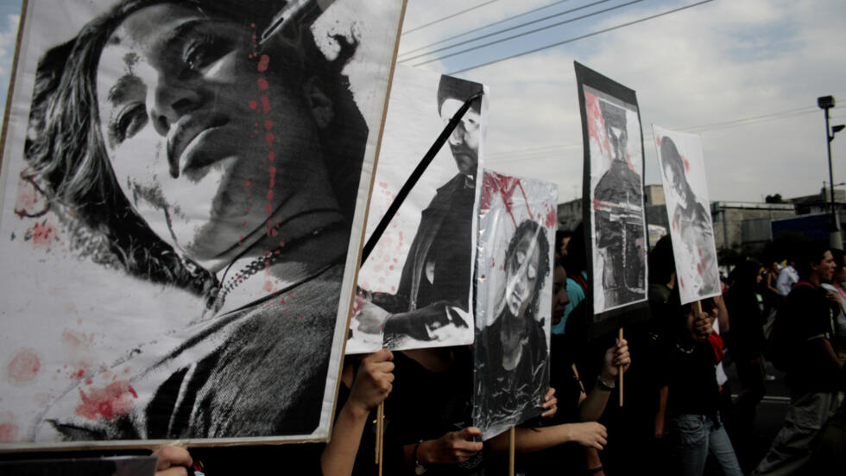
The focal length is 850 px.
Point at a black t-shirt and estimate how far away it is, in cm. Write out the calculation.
Position in the image: (802, 335)
Edge pixels: (805, 282), (811, 391)
Size in pixels = sqrt((811 - 805)**2 + (391 - 282)**2) = 109 px
Actual size ~ 49.8 cm
Distance = focal length * actual size / size in pixels = 850 * 49.8 / 109 = 388.3 cm
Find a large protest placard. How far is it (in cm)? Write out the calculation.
Position in the image: (424, 219)
Edge pixels: (406, 346), (439, 74)
Size in pixels = sqrt((439 - 406)**2 + (346 - 74)**2) = 274 px
Actual size ~ 73.4 cm
Distance = focal length * actual size / size in pixels = 850 * 73.4 / 274 = 227.7 cm
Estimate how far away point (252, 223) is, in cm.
157.3
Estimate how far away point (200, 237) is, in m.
1.54
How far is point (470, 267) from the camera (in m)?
2.36
